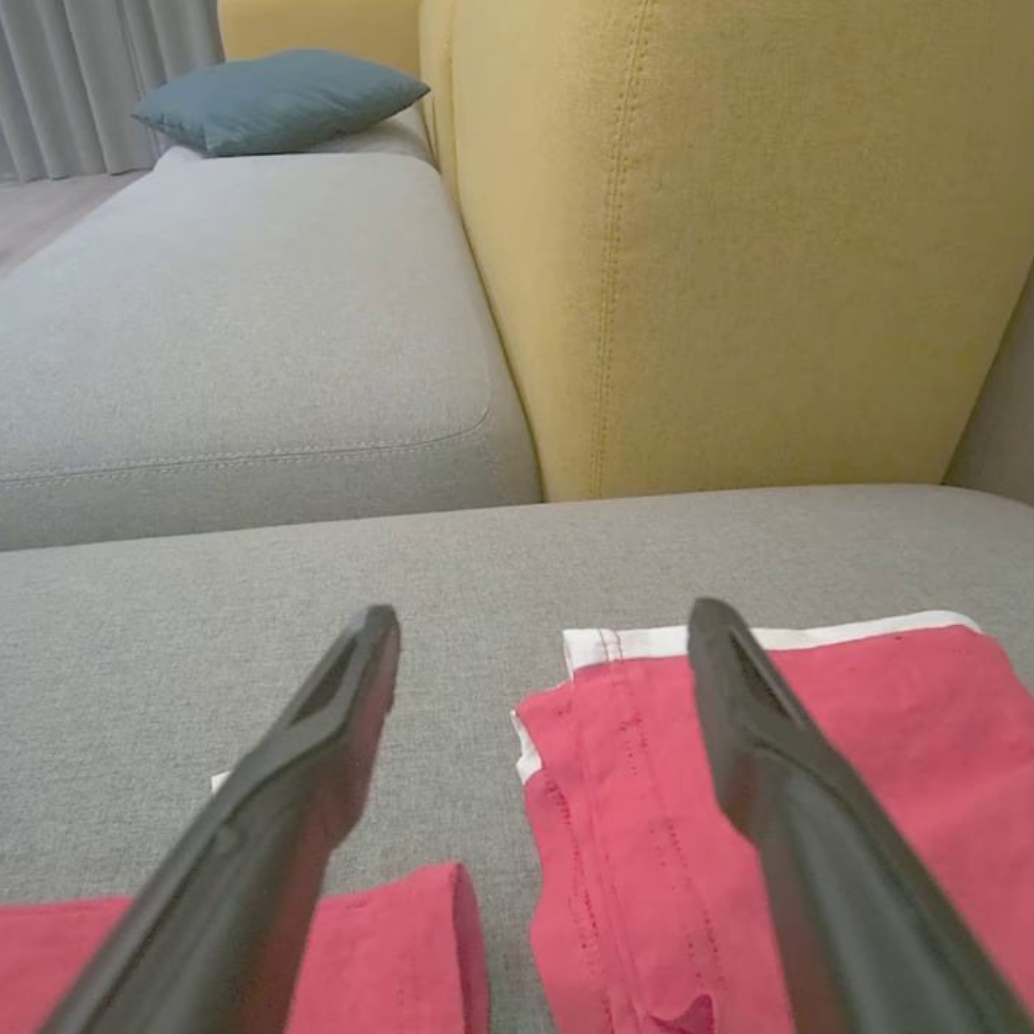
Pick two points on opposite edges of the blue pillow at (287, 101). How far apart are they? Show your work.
True span: about 54.5 cm
Edge pixels: (149, 126), (415, 78)
Apparent span = sqrt((415 - 149)^2 + (126 - 78)^2) = 270 px
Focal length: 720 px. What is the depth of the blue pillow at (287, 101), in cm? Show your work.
Distance from the camera = focal length * true span / apparent span = 720 * 54.5 / 270 = 145.3 cm
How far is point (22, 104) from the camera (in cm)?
285.8
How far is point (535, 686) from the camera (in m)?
0.273
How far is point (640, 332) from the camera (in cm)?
44.2
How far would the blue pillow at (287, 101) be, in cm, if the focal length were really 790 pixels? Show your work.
Distance from the camera = focal length * true span / apparent span = 790 * 54.5 / 270 = 159.5 cm
